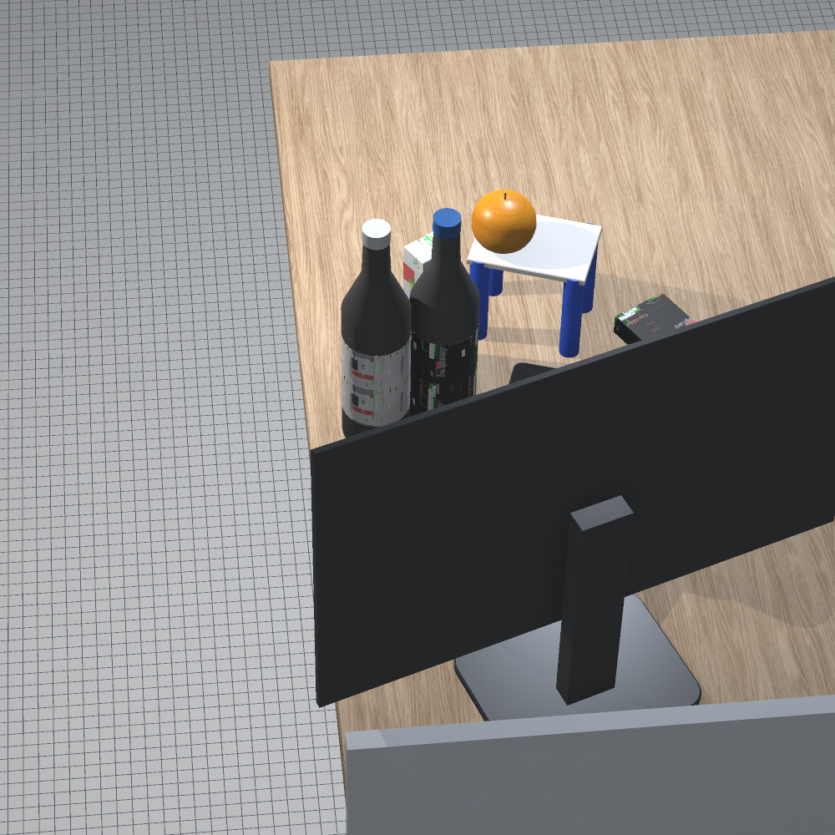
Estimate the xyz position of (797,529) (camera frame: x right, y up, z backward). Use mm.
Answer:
(390, -115, -2723)

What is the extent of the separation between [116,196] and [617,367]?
1.983 meters

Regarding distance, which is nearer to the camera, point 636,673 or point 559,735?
point 559,735

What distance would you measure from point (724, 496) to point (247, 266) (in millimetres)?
1652

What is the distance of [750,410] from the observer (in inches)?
100.24

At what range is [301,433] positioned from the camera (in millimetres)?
3898

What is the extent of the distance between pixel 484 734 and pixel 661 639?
0.455 meters

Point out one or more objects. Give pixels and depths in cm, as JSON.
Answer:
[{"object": "bottle", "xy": [443, 322], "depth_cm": 284.4}]

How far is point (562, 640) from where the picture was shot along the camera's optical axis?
266.0cm

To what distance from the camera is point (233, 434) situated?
389.5 cm

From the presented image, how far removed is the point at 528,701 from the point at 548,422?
406 mm

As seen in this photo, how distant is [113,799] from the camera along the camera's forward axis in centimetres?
344.2

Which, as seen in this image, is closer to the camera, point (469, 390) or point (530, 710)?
point (530, 710)

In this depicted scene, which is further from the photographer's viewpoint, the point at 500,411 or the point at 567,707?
the point at 567,707

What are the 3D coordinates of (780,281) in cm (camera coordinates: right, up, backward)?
(43.3, 16.2, -316.3)

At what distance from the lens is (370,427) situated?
9.630ft

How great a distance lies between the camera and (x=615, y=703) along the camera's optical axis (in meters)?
2.710

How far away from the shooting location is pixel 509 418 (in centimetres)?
239.3
